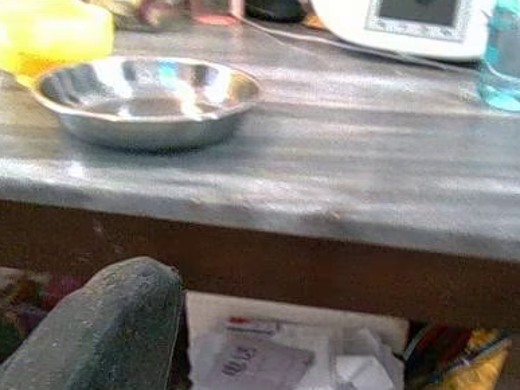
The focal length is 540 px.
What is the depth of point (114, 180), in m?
0.319
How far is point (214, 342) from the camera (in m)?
0.862
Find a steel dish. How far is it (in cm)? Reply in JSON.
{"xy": [121, 102], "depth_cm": 41.2}
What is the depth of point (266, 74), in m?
0.550
